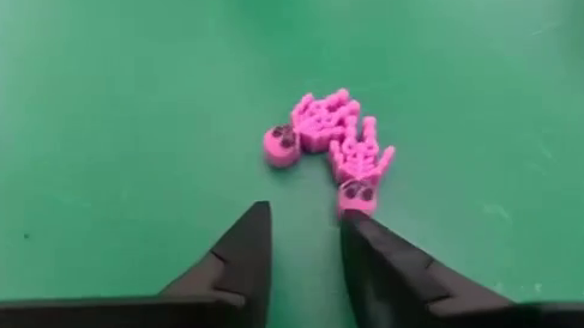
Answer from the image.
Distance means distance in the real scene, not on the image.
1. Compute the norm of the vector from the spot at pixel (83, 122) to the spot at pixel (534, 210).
15.9cm
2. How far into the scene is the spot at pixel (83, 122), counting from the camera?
14.5cm
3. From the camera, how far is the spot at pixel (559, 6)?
16.6cm
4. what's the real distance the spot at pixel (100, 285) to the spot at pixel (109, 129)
5.8cm
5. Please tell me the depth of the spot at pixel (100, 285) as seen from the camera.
11.6cm
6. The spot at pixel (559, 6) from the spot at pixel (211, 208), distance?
16.6cm
